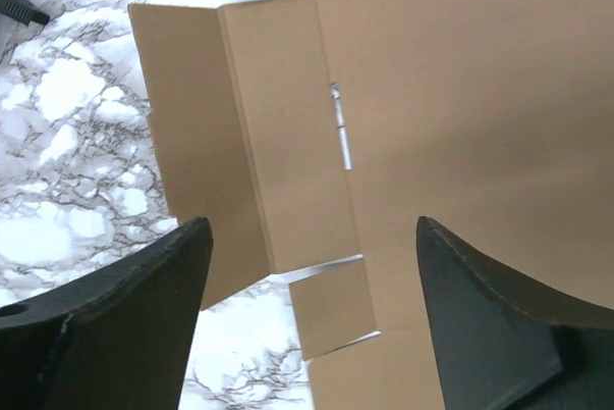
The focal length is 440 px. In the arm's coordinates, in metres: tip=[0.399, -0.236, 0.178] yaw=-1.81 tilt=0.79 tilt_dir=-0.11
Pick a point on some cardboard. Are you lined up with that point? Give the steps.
Cardboard: at (528, 47)
Spot straight below the gripper: (351, 177)
Error right in the picture ≈ 0.114 m
Error up in the picture ≈ 0.084 m
Picture right, in the arm's axes = (cos(yaw), sin(yaw)) = (cos(-1.81), sin(-1.81)) = (-0.237, -0.972)
Picture up, in the arm's axes = (-sin(yaw), cos(yaw)) = (0.972, -0.237)
Move = error right · picture right + error up · picture up = 0.114 · (-0.237, -0.972) + 0.084 · (0.972, -0.237) = (0.055, -0.131) m
Goal = tip + move = (0.399, -0.236) + (0.055, -0.131) = (0.454, -0.367) m
Length of the move = √(0.055² + (-0.131)²) = 0.142 m
Lined up (within 0.02 m)? 0.142 ≥ 0.02, so no
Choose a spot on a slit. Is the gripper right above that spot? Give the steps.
Slit: at (334, 88)
Spot straight below the gripper: (351, 177)
Error right in the picture ≈ -0.012 m
Error up in the picture ≈ 0.061 m
Picture right, in the arm's axes = (cos(yaw), sin(yaw)) = (cos(-1.81), sin(-1.81)) = (-0.237, -0.972)
Picture up, in the arm's axes = (-sin(yaw), cos(yaw)) = (0.972, -0.237)
Move = error right · picture right + error up · picture up = -0.012 · (-0.237, -0.972) + 0.061 · (0.972, -0.237) = (0.062, -0.003) m
Goal = tip + move = (0.399, -0.236) + (0.062, -0.003) = (0.461, -0.239) m
Length of the move = √(0.062² + (-0.003)²) = 0.062 m
Lined up (within 0.02 m)? 0.062 ≥ 0.02, so no
